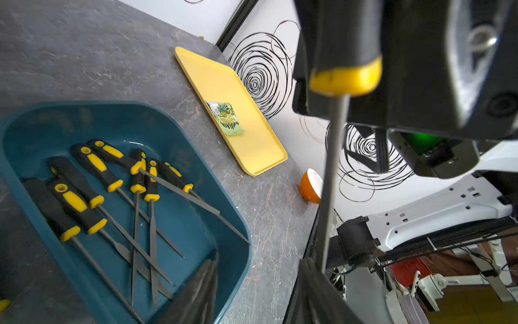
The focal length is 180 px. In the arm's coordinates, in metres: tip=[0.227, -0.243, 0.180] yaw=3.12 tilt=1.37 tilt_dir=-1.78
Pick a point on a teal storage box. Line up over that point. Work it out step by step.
Teal storage box: pixel (42, 126)
Spot straight below the gripper: (138, 316)
Error right in the image ≈ -0.157 m
Error up in the image ≈ 0.117 m
Image right, in the arm's axes = (cos(yaw), sin(yaw)) = (cos(3.12), sin(3.12)) = (-1.000, 0.022)
Image up, in the arm's axes = (-sin(yaw), cos(yaw)) = (-0.022, -1.000)
Move = error right · image right + error up · image up = -0.157 · (-1.000, 0.022) + 0.117 · (-0.022, -1.000) = (0.154, -0.120) m
Target = tip + move = (0.227, -0.243) + (0.154, -0.120) = (0.381, -0.363) m
Distance to move = √(0.154² + (-0.120)²) = 0.195 m
Already lined up (within 0.02 m)? 0.195 ≥ 0.02, so no
